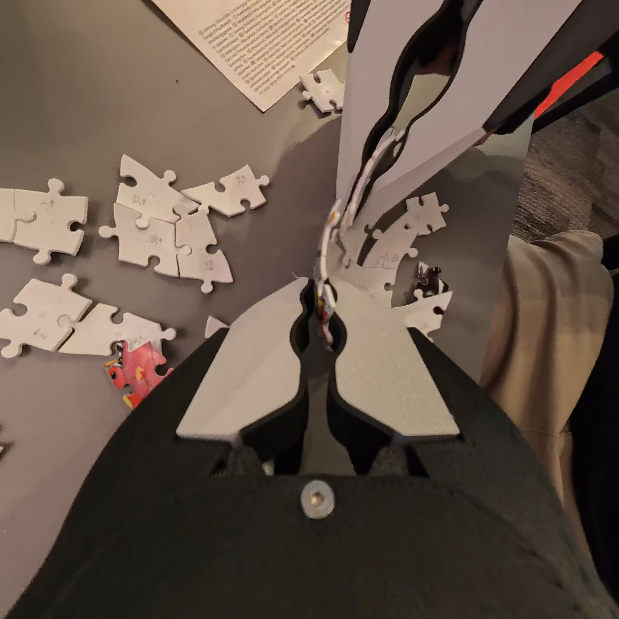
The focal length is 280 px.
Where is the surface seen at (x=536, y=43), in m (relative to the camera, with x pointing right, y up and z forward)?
(0.072, 0.084, 0.084)

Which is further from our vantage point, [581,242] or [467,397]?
[581,242]

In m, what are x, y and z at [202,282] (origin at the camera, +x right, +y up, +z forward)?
(-0.056, 0.015, 0.151)

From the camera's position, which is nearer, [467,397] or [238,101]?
[467,397]

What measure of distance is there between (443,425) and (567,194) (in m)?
1.969

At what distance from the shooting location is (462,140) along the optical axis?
0.102 m

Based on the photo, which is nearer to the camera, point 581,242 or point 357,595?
point 357,595

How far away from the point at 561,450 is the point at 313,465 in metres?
0.194

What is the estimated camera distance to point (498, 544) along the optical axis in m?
0.044

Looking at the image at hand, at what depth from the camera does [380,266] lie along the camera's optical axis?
0.598 feet

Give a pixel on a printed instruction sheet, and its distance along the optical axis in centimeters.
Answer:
(259, 27), 17.6 centimeters

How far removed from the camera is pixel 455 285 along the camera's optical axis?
20.2 cm

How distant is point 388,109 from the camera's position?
0.107 m

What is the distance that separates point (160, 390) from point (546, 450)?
9.70 inches

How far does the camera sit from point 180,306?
14.7cm

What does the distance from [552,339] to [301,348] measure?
0.232 metres

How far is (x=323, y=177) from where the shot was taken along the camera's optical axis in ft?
0.587

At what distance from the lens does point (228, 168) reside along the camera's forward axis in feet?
0.529

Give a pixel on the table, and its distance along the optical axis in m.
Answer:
[73, 93], 0.142 m
